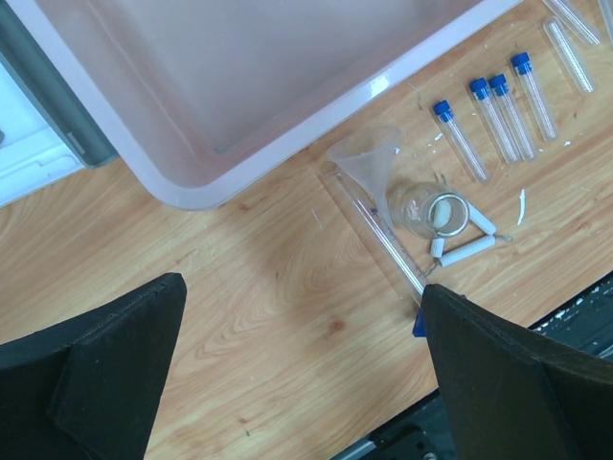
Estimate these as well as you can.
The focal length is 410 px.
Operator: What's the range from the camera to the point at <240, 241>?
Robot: That's 0.373 m.
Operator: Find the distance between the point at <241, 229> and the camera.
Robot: Depth: 0.371 m.
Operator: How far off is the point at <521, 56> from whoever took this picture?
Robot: Around 0.364 m.
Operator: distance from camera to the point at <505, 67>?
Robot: Looks like 0.371 m.
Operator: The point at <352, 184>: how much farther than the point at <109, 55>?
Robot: Looks like 0.106 m.
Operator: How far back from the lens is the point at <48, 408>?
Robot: 0.072 m or so.
